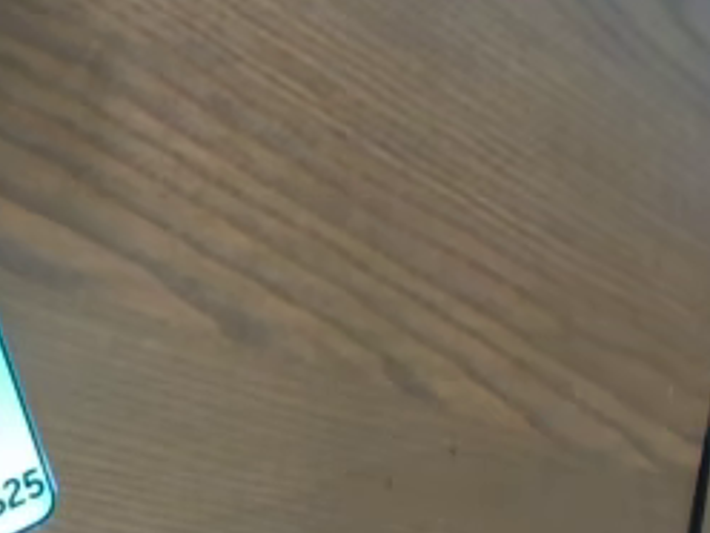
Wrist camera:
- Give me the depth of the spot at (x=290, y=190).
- 347 mm
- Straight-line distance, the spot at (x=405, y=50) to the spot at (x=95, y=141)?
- 153 mm
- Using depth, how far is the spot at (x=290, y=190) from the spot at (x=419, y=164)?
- 71 mm
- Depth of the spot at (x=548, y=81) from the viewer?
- 464 mm
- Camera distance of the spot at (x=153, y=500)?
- 294 mm
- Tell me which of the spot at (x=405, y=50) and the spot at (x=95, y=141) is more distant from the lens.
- the spot at (x=405, y=50)
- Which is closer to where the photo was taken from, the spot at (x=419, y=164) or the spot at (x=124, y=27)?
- the spot at (x=124, y=27)
